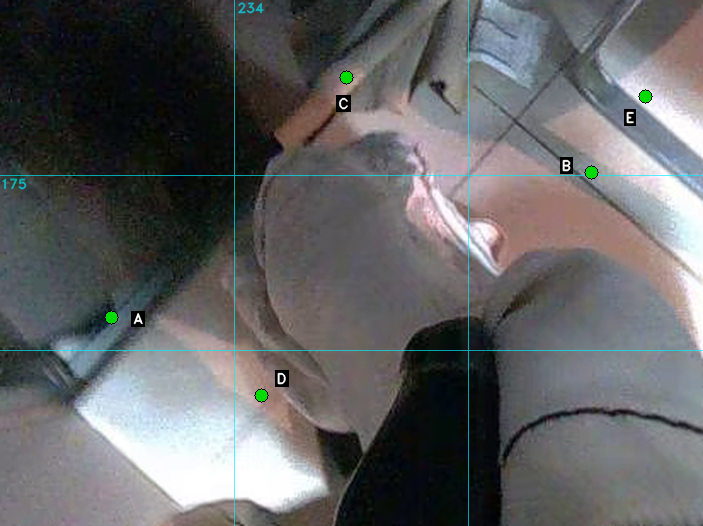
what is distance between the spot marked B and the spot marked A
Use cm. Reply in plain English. Roughly 47.7 cm.
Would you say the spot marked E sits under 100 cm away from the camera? yes
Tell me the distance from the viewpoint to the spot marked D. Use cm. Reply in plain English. The depth is 68.1 cm.
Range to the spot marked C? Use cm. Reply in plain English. About 69.4 cm.
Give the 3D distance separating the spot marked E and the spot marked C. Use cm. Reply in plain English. approx 29.5 cm
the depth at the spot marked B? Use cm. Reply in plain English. Maybe 66.4 cm.
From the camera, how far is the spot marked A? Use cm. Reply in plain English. Roughly 67.9 cm.
